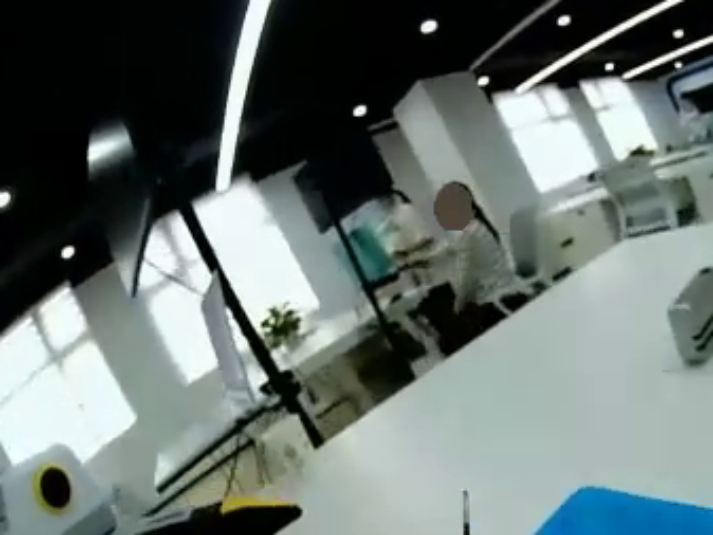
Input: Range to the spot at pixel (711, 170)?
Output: 195.7 centimeters
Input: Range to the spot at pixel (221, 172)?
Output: 416.0 centimeters
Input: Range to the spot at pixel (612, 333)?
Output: 54.2 centimeters
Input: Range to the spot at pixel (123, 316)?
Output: 403.9 centimeters
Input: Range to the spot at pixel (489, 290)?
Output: 222.8 centimeters
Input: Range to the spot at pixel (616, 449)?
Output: 30.7 centimeters
